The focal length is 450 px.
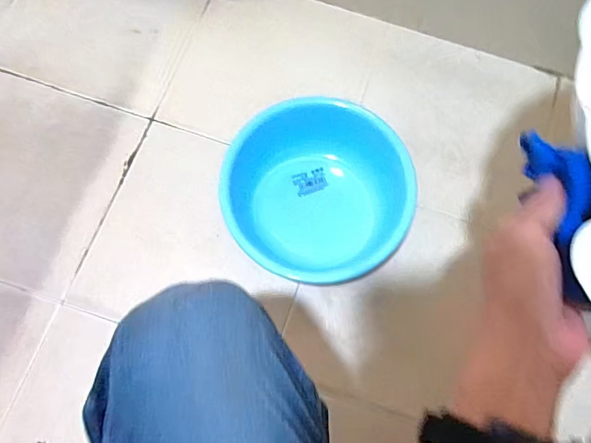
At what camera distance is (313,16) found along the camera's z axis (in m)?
0.801

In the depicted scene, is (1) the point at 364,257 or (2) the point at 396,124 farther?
(2) the point at 396,124

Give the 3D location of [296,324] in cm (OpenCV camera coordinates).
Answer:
(0.2, 14.3, 61.7)

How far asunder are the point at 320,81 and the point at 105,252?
1.453 feet

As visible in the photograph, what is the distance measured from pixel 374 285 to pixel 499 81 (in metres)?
0.417

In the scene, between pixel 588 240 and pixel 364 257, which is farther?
pixel 364 257

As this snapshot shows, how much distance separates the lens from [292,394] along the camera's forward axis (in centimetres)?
29.4

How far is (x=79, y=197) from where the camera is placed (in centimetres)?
72.9

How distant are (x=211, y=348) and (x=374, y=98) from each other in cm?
58.4

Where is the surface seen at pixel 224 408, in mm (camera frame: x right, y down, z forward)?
(-41, 109, 264)

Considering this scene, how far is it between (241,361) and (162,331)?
1.99 inches

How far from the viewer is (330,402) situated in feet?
1.894

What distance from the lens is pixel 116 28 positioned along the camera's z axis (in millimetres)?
804

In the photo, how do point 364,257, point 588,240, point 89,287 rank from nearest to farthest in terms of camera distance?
point 588,240, point 364,257, point 89,287

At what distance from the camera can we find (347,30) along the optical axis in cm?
78.8

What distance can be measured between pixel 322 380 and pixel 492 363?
0.378 m

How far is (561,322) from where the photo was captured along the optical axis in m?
0.249

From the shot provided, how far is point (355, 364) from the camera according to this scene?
59.6 cm

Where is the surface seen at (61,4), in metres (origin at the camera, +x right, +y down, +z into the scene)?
(-0.410, -0.384, 0.829)

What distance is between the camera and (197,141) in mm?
715

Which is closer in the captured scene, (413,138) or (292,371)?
(292,371)

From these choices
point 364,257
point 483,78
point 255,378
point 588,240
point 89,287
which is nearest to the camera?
point 588,240

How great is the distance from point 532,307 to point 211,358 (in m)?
0.190
